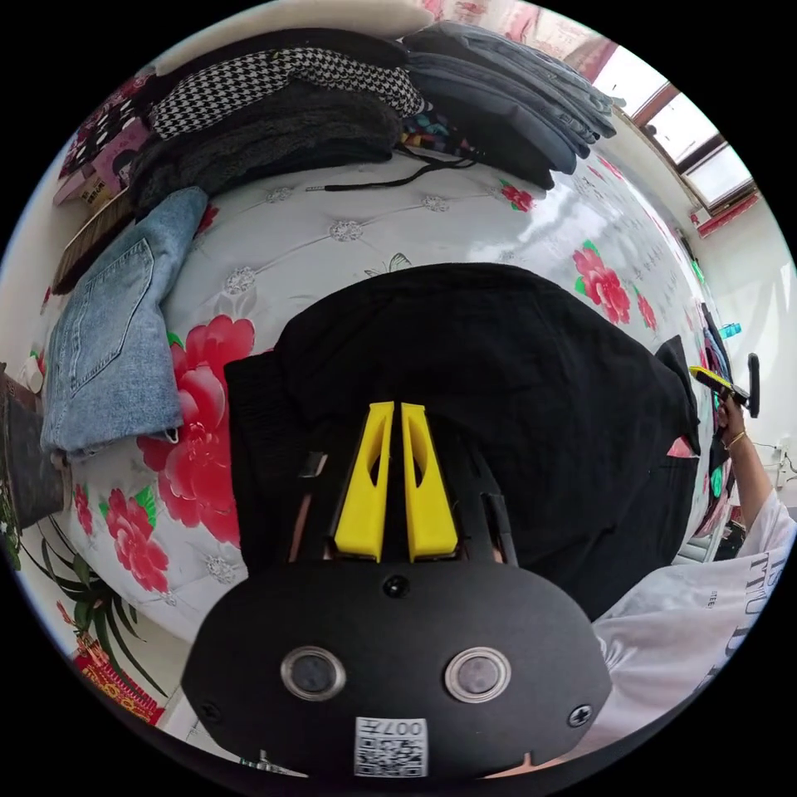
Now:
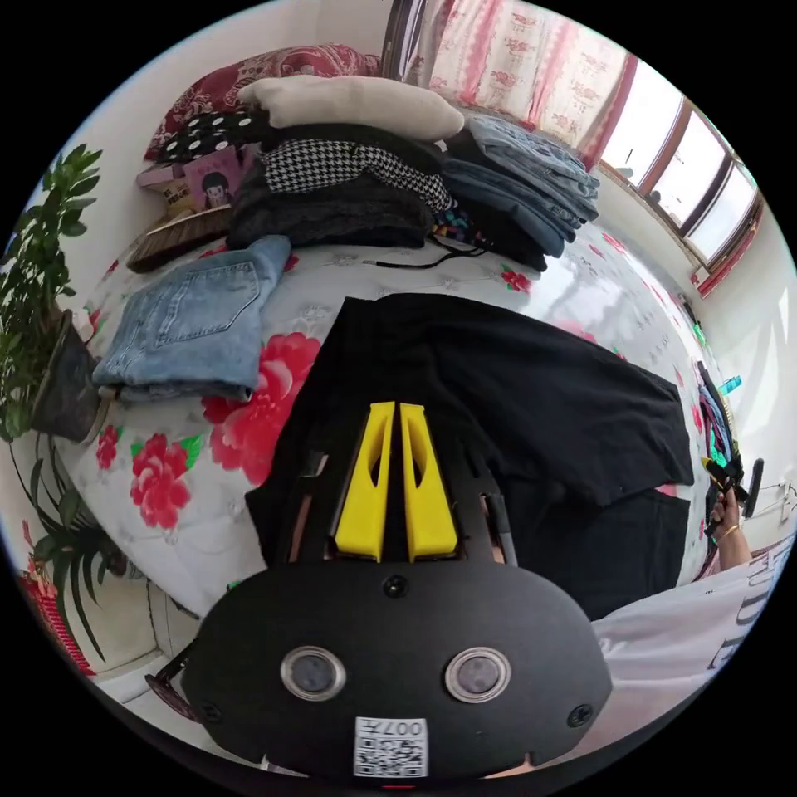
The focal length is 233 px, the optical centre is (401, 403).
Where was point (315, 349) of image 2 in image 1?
[246, 335]
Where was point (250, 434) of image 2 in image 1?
[196, 479]
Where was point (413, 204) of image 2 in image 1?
[370, 107]
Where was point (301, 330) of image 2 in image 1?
[225, 310]
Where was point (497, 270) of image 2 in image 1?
[495, 185]
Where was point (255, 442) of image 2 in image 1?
[204, 489]
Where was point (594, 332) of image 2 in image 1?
[609, 265]
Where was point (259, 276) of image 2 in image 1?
[154, 254]
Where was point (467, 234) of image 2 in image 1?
[449, 143]
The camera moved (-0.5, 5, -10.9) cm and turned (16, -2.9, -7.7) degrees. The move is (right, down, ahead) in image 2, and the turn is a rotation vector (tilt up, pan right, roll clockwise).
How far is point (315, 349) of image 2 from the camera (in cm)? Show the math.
In image 1: (246, 335)
Lens distortion: too large to triangulate
Depth ~ 30.9 cm
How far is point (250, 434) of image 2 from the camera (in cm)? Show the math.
In image 1: (196, 479)
Lens distortion: too large to triangulate
Depth ~ 25.8 cm
